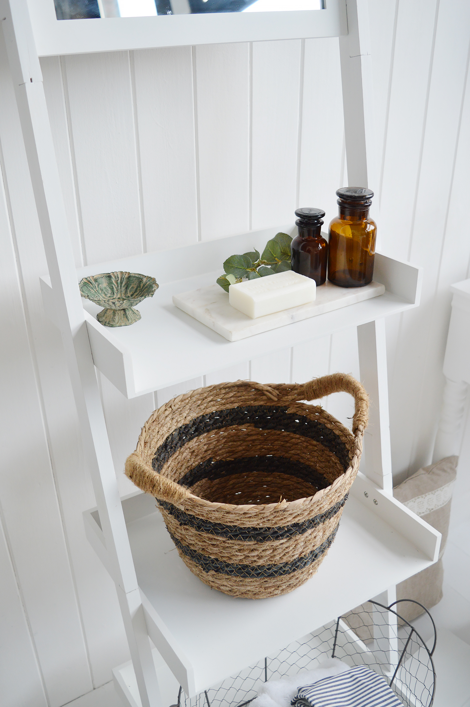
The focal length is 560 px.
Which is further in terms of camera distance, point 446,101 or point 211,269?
point 446,101

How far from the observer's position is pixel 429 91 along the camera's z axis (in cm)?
114

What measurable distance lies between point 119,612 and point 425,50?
1293 millimetres

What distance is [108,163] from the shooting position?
0.85 m

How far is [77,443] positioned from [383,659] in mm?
763

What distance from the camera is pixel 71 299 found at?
64 centimetres

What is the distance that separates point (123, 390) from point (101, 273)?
258mm

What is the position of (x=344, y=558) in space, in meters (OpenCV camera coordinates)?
(0.18, 0.33, 0.90)

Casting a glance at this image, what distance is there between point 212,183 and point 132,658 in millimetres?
760

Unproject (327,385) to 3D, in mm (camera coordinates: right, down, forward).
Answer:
(144, 50, 870)

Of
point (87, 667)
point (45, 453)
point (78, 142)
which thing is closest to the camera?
point (78, 142)

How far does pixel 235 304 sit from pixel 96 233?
0.28m

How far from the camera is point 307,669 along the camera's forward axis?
3.87 feet

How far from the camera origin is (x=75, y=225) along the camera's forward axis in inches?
33.9

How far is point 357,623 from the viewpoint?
1.41m

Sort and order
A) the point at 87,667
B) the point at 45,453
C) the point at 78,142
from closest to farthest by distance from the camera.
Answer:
the point at 78,142, the point at 45,453, the point at 87,667

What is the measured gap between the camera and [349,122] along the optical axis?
2.77 feet

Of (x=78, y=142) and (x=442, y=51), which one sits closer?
(x=78, y=142)

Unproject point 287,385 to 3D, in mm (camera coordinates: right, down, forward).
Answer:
(87, 54, 935)

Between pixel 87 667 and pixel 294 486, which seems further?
pixel 87 667

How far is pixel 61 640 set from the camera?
112 cm

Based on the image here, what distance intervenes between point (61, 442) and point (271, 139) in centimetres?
65

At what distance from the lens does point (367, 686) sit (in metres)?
0.95
